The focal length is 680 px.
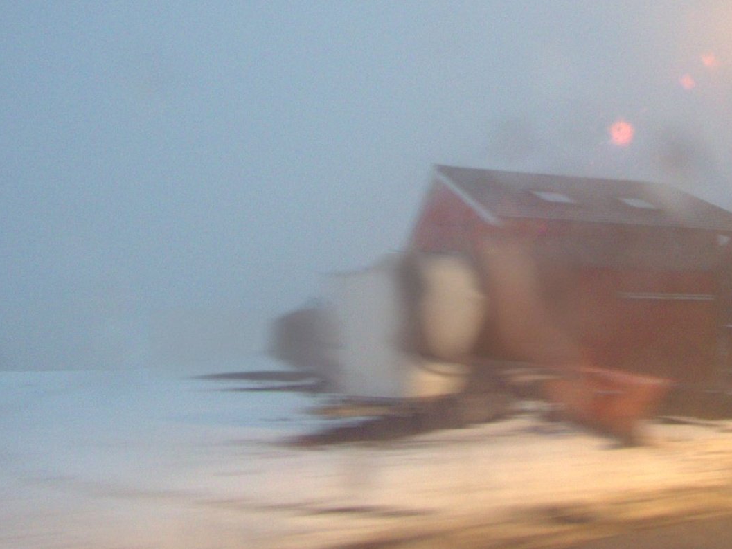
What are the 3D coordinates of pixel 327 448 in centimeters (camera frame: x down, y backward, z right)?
(215, -868, -48)

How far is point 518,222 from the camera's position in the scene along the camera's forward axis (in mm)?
19784

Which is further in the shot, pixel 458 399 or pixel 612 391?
pixel 458 399

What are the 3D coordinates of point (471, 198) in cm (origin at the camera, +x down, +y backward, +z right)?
(-216, -2005, 313)

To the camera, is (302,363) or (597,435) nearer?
(597,435)

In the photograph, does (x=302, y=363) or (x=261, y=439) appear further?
(x=302, y=363)

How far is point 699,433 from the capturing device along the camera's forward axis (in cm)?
857

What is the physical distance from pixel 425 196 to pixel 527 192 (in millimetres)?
5040

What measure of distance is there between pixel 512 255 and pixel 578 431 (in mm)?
10994

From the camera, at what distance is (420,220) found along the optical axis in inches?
1021

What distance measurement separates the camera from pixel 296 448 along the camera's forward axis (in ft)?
28.5

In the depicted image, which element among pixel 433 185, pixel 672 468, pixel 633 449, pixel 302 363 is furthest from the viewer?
pixel 433 185

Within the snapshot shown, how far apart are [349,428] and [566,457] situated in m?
3.77

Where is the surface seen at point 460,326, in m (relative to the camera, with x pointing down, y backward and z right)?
(0.75, -10.23, 1.45)

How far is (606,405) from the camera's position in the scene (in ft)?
28.8

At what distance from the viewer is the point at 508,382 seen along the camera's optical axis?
10771 millimetres

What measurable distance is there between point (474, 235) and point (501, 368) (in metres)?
9.41

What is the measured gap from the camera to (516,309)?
11334mm

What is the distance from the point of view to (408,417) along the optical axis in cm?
1110

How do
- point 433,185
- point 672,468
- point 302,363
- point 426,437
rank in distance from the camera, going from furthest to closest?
1. point 433,185
2. point 302,363
3. point 426,437
4. point 672,468

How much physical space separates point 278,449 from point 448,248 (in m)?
12.6

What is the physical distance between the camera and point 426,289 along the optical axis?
976cm

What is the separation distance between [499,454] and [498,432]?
164 cm
